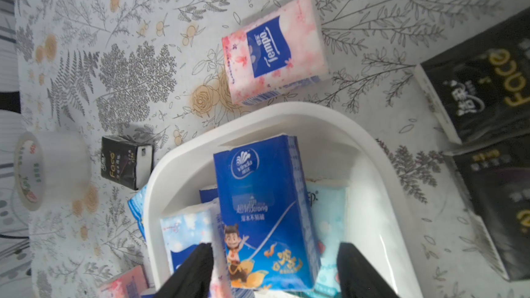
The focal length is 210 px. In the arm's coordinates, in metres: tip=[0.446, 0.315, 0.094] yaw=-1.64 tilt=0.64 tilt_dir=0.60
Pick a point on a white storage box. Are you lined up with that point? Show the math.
White storage box: at (342, 153)
Spot straight below the gripper: (286, 242)
Gap right in the image ≈ 0.020 m
Gap up in the image ≈ 0.040 m
Image right, in the arm's axes = (cos(yaw), sin(yaw)) = (cos(-1.64), sin(-1.64)) = (-0.069, -0.998)
Image up, in the arm's axes = (-sin(yaw), cos(yaw)) = (0.998, -0.069)
Move = gap right · image right + gap up · image up = 0.020 · (-0.069, -0.998) + 0.040 · (0.998, -0.069) = (0.039, -0.023) m
New position = tip + move = (0.446, 0.315) + (0.039, -0.023) = (0.485, 0.292) m
Distance to move = √(0.039² + (-0.023)²) = 0.045 m
Lined up (within 0.02 m)? 0.045 ≥ 0.02, so no
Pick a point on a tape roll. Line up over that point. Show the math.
Tape roll: at (53, 170)
Spot straight below the gripper: (286, 242)
Gap right in the image ≈ -0.321 m
Gap up in the image ≈ 0.013 m
Image right, in the arm's axes = (cos(yaw), sin(yaw)) = (cos(-1.64), sin(-1.64)) = (-0.069, -0.998)
Image up, in the arm's axes = (-sin(yaw), cos(yaw)) = (0.998, -0.069)
Move = gap right · image right + gap up · image up = -0.321 · (-0.069, -0.998) + 0.013 · (0.998, -0.069) = (0.035, 0.319) m
New position = tip + move = (0.446, 0.315) + (0.035, 0.319) = (0.481, 0.634) m
Distance to move = √(0.035² + 0.319²) = 0.321 m
Lined up before the move (within 0.02 m)? 0.321 ≥ 0.02, so no
